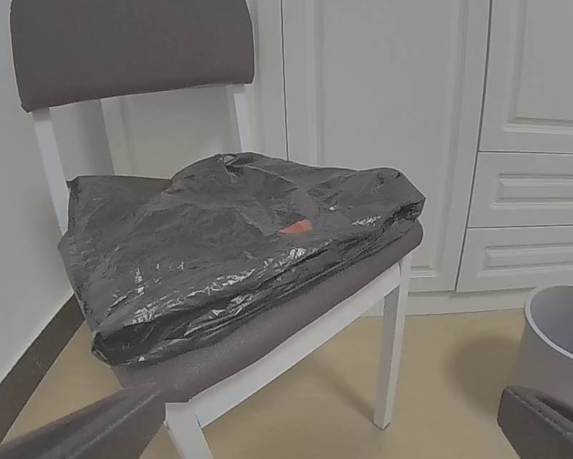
Prompt: In three-dimensional space, how far apart are the surface at [59, 313] and the surface at [351, 363], in m?
Response: 0.756

Prompt: is the surface at [79, 117] closer than 0.3 meters to the camera
Response: Nope.

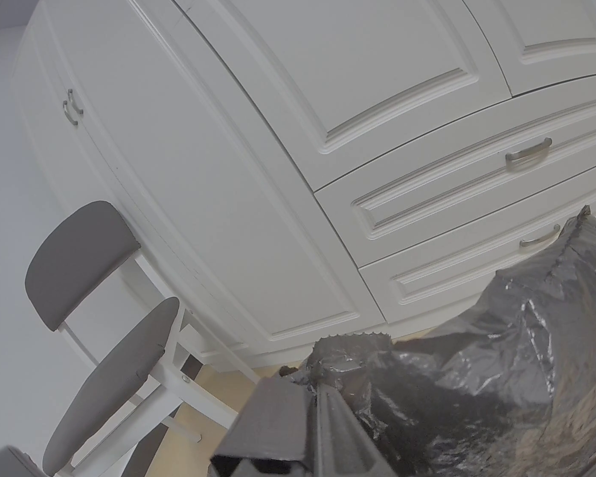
Prompt: In three-dimensional space, how far apart are the surface at [367, 82] and the surface at [379, 275], in m?
Response: 0.361

Prompt: is the surface at [274, 236] closer than 0.3 meters to the camera
Response: Nope.

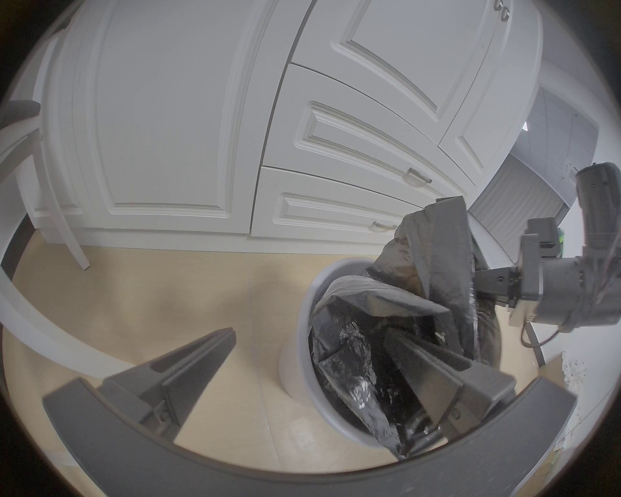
Prompt: In three-dimensional space, how far apart are the surface at [445, 146] and the surface at [353, 246], in m?
Response: 0.420

Prompt: is the surface at [358, 185] closer than 0.3 meters to the camera
Response: Nope.

